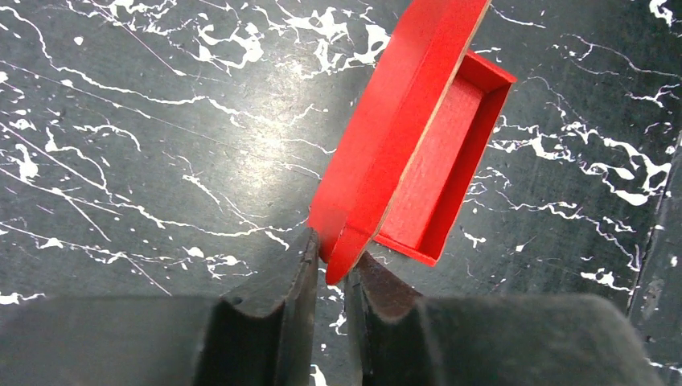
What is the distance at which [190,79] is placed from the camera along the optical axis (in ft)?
0.71

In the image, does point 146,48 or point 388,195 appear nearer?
point 388,195

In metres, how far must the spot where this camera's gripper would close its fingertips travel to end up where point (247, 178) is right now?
0.09

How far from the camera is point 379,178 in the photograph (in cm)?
10.0

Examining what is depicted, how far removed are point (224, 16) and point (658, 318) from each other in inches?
14.74

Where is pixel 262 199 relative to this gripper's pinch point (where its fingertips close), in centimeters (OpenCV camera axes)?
(-4.3, -1.6, 7.2)

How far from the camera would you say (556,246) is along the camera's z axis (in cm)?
24.7

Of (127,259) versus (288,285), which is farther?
(127,259)

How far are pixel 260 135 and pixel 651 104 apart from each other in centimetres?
28.8

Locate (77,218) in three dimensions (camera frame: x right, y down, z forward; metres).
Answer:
(-0.155, 0.013, 0.208)

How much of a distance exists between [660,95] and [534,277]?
169 mm

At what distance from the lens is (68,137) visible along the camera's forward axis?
20.7 cm

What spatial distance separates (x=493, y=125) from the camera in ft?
0.71

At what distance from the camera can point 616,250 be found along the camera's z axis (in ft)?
0.83

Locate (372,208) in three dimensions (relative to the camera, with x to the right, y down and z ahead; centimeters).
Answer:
(1.1, 0.4, 10.0)

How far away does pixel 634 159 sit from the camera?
0.26 m

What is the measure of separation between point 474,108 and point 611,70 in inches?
4.65

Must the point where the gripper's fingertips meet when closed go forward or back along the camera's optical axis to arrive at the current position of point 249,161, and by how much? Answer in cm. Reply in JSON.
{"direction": "forward", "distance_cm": 7.1}

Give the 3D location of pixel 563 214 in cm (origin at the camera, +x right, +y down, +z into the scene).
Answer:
(16.4, 1.3, 24.7)

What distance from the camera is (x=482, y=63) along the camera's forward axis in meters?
0.21

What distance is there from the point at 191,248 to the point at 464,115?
195mm

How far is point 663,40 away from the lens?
25.9cm

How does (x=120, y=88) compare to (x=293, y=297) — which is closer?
(x=293, y=297)

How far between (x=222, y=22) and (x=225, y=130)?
0.227 feet

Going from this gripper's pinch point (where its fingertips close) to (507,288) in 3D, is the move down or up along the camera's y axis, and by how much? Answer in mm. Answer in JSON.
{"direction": "down", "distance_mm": 47}
